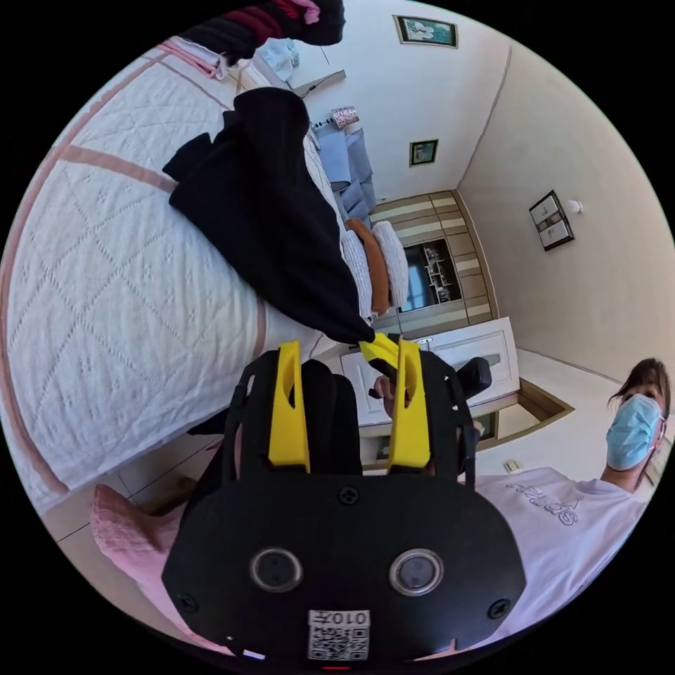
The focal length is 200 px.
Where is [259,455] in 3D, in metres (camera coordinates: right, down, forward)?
(-0.030, 0.041, 0.061)

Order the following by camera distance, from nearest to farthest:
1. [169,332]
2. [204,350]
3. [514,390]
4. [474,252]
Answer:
[169,332]
[204,350]
[514,390]
[474,252]

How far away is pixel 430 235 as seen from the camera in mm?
3369

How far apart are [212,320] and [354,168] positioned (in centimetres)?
298.4

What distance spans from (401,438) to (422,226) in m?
4.401

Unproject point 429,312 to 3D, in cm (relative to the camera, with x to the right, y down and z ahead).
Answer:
(173.0, -61.0, 362.2)

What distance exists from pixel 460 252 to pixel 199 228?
4.352 m

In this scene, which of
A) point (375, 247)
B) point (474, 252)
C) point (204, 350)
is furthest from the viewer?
point (474, 252)

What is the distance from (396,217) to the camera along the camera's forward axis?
3487 mm

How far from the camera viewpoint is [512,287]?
251.4 centimetres

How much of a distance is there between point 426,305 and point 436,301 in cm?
24.6

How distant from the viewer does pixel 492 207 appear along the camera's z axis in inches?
88.40

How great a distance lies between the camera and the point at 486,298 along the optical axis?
320.6 centimetres

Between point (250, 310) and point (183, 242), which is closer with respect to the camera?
point (183, 242)

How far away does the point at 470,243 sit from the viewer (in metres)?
3.139

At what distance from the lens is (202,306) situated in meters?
0.113

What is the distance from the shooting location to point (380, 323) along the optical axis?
12.500 ft

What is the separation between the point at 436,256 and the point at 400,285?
381.7 cm

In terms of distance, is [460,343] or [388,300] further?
[460,343]

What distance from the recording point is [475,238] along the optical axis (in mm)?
3067

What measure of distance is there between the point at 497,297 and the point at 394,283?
12.530ft

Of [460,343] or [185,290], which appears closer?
[185,290]

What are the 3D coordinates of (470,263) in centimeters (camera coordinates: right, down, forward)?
(256.7, -158.9, 321.3)
